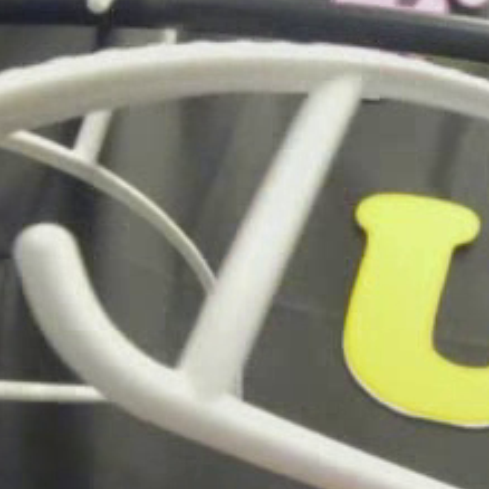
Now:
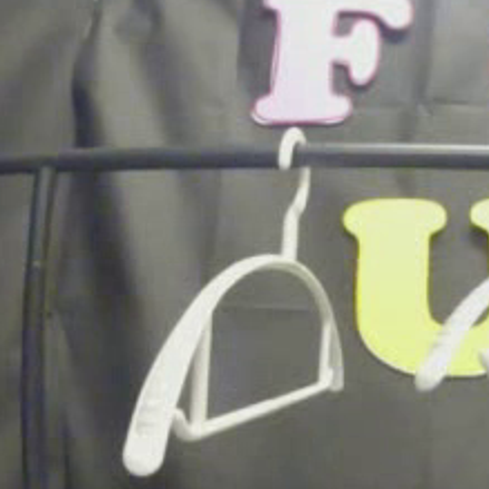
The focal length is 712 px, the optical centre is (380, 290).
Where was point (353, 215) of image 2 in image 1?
[370, 207]
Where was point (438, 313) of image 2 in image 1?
[444, 342]
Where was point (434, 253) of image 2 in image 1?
[455, 269]
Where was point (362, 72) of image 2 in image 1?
hidden
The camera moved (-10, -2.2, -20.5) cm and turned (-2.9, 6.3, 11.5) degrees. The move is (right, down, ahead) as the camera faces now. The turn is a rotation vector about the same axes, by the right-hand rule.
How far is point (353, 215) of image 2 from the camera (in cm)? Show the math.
Same point in image 1: (370, 207)
Lens distortion: too large to triangulate
Estimated depth ≈ 111.1 cm
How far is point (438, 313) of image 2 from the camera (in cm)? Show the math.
Same point in image 1: (444, 342)
Lens distortion: too large to triangulate
Estimated depth ≈ 111.9 cm
